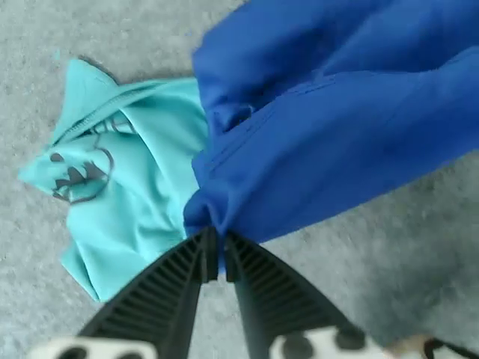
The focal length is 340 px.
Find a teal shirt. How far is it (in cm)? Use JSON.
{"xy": [122, 149], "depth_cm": 24.5}
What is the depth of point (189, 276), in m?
0.102
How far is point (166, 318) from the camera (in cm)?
8.6
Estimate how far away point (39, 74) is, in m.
0.316
